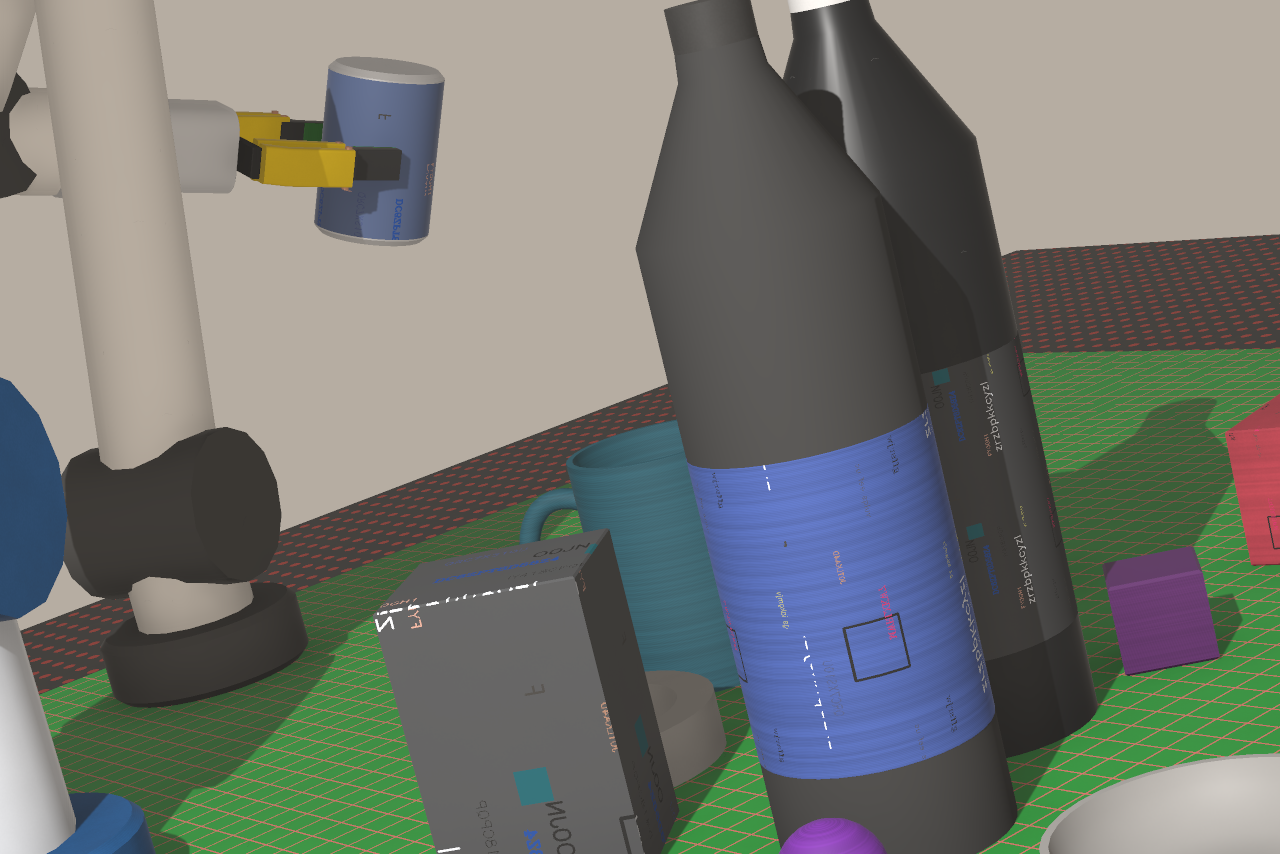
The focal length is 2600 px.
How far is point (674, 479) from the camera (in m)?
1.160
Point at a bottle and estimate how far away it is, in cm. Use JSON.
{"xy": [815, 459], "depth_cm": 88.3}
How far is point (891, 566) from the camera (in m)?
0.894
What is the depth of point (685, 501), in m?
1.163
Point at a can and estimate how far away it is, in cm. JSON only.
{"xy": [382, 119], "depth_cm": 162.7}
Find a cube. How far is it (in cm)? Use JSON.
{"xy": [1161, 611], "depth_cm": 105.6}
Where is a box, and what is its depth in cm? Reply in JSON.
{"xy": [528, 702], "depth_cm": 96.2}
